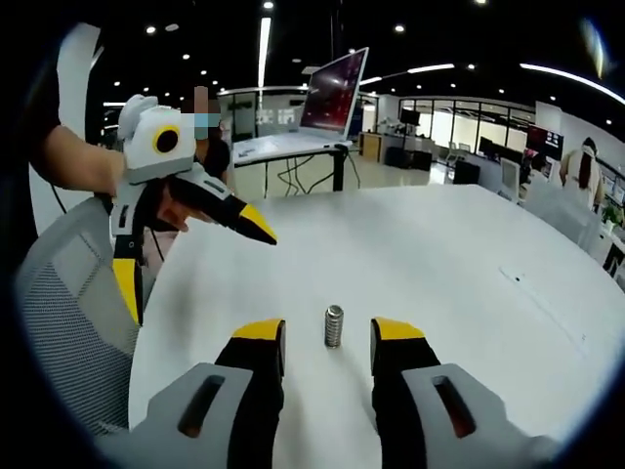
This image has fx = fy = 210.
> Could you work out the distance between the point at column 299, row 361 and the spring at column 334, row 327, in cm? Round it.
It's about 5 centimetres.
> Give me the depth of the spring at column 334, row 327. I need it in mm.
Close to 170 millimetres.
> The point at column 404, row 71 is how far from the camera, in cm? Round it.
That's 367 centimetres.
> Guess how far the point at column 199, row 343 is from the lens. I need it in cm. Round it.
About 17 centimetres from the camera.
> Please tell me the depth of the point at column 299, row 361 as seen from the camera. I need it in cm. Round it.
Maybe 17 centimetres.
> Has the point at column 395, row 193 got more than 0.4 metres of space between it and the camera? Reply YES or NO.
YES
